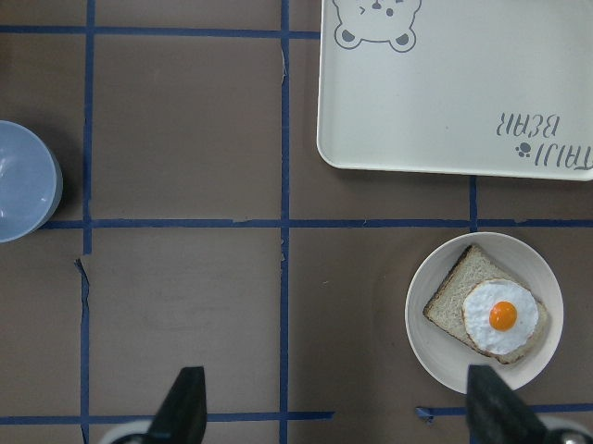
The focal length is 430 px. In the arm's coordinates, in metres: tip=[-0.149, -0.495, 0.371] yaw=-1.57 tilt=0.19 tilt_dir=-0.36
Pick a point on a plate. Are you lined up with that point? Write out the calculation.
Plate: pixel (426, 342)
Going straight down, the gripper lands at: (292, 290)
Error right in the picture ≈ 0.164 m
Error up in the picture ≈ -0.069 m
Picture right, in the arm's axes = (cos(yaw), sin(yaw)) = (cos(-1.57), sin(-1.57)) = (0.001, -1.000)
Picture up, in the arm's axes = (-sin(yaw), cos(yaw)) = (1.000, 0.001)
Move = error right * picture right + error up * picture up = 0.164 * (0.001, -1.000) + (-0.069) * (1.000, 0.001) = (-0.069, -0.164) m
New position = tip + move = (-0.149, -0.495) + (-0.069, -0.164) = (-0.218, -0.659) m
Length of the move = sqrt((-0.069)^2 + (-0.164)^2) = 0.178 m
Lined up (within 0.02 m)? 0.178 >= 0.02, so no
